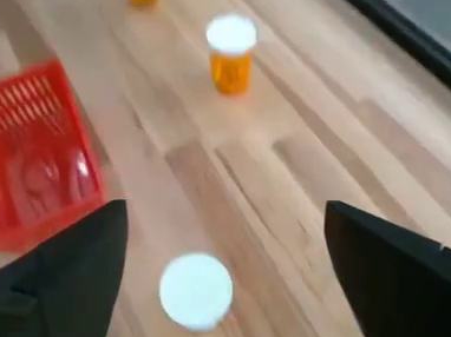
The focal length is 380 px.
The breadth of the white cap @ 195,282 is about 0.04 m.
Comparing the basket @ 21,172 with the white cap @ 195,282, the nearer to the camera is the white cap.
